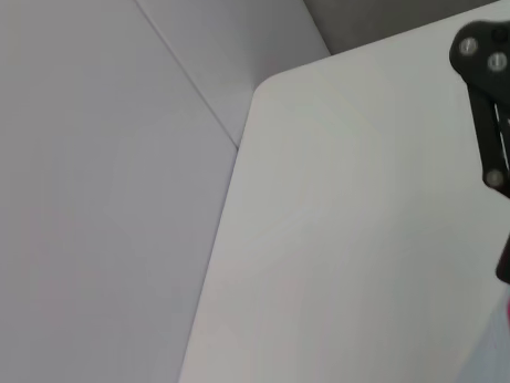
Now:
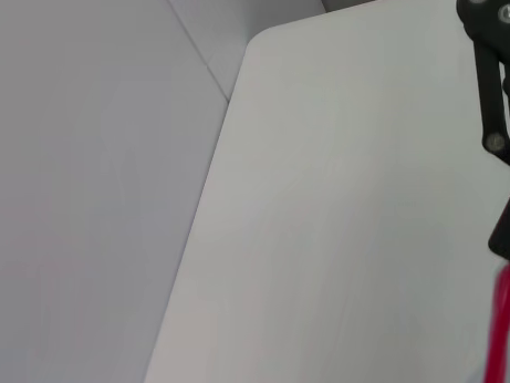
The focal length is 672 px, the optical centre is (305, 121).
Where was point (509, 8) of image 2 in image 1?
[497, 57]
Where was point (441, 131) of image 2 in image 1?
[457, 170]
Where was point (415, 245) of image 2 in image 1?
[439, 282]
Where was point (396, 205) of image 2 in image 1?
[418, 245]
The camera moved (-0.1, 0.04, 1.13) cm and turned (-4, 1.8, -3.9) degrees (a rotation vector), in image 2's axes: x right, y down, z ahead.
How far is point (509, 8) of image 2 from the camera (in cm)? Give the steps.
Same point in image 1: (497, 57)
Lens distortion: small
With the camera's turn undone = (497, 57) rotated by (4, -1.8, 3.9) degrees = (481, 23)
Disparity in x = 481 − 509 = -28 px
Pixels from centre = 481 − 305 = 176 px
Depth = (focal length × move right − pixels from centre × move ahead) / disparity = (672 × (-0.1) − 176 × 1.13) / (-28) = (-67.2 − 198.88) / (-28) = -266.08 / (-28) = 9.5 cm
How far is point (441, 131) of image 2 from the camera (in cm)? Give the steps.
Same point in image 1: (457, 170)
Lens distortion: small
With the camera's turn undone = (457, 170) rotated by (4, -1.8, 3.9) degrees = (432, 132)
Disparity in x = 432 − 441 = -9 px, too small to triangulate
Depth by eye ≈ 23.0 cm
